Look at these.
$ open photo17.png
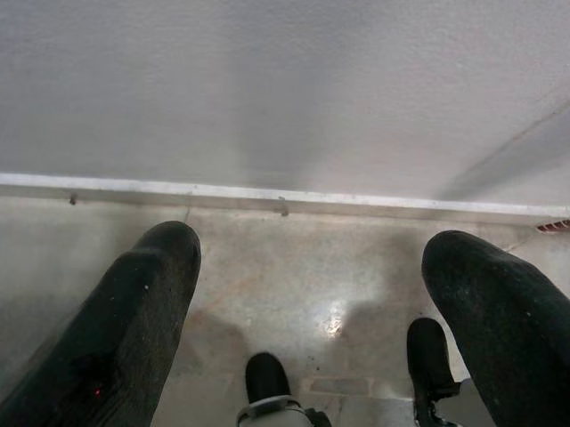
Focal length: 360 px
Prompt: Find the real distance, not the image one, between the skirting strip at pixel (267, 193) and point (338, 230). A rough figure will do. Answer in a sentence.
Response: The skirting strip at pixel (267, 193) and point (338, 230) sit about 18 centimetres from each other.

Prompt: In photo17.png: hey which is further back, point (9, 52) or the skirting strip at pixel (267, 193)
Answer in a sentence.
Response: Given point (9, 52) and the skirting strip at pixel (267, 193), the farther one from the lens is the skirting strip at pixel (267, 193).

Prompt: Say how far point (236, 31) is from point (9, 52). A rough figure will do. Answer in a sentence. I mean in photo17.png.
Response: The segment joining point (236, 31) and point (9, 52) has a length of 17 centimetres.

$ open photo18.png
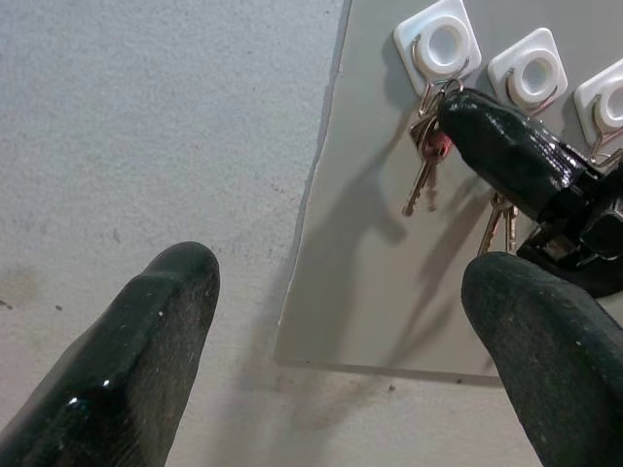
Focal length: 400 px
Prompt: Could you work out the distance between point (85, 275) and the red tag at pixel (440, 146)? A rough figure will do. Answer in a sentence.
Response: A string stretched from point (85, 275) to the red tag at pixel (440, 146) would measure 20 centimetres.

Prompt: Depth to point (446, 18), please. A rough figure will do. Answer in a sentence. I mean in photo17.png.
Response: Seen from the camera, point (446, 18) lies at a depth of 22 centimetres.

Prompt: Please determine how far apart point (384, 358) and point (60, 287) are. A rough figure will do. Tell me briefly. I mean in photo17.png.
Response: The distance separating point (384, 358) and point (60, 287) is roughly 60 centimetres.

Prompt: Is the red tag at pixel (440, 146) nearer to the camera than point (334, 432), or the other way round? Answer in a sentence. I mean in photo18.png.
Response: Between the red tag at pixel (440, 146) and point (334, 432), the nearer to the camera turns out to be the red tag at pixel (440, 146).

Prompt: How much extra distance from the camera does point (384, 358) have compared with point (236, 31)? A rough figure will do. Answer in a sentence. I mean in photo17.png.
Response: Taking point (236, 31) as the reference, point (384, 358) is farther away by 42 centimetres.

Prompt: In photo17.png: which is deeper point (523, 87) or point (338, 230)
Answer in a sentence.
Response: Looking at point (523, 87) and point (338, 230), the one further back is point (338, 230).

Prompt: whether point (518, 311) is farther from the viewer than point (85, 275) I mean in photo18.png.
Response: no

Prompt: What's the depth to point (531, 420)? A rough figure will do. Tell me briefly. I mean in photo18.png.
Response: The distance between the lens and point (531, 420) is 8 centimetres.

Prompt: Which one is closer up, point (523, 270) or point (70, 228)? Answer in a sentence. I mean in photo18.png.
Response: Between point (70, 228) and point (523, 270), the nearer to the camera turns out to be point (523, 270).

